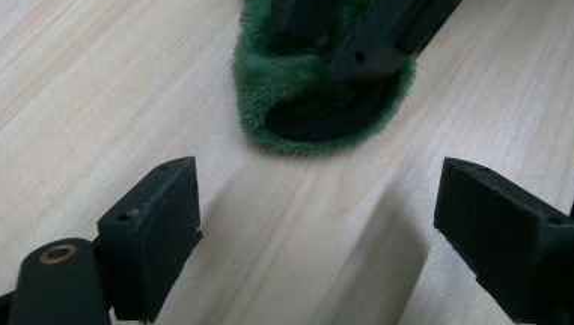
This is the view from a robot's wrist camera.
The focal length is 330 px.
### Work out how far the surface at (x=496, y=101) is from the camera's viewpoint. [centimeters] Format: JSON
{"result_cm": 12.8}

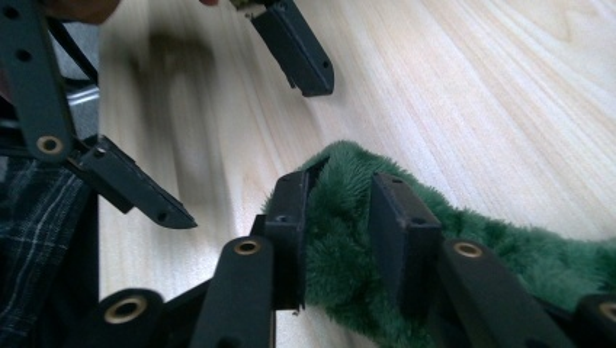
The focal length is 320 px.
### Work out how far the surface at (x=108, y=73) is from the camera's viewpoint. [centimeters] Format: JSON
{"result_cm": 18.3}

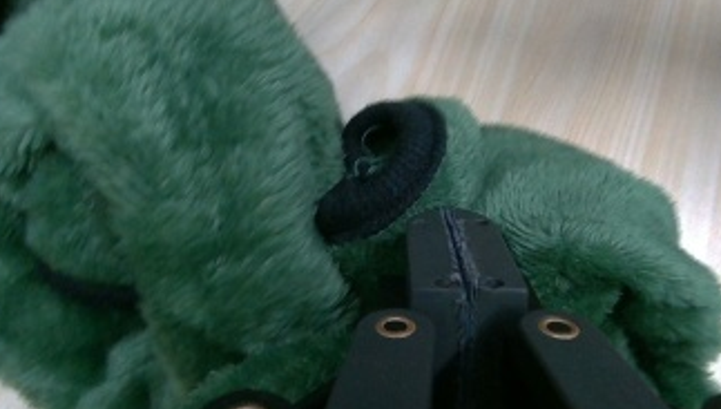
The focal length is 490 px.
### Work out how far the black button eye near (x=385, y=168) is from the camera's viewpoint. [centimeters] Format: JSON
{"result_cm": 9.7}

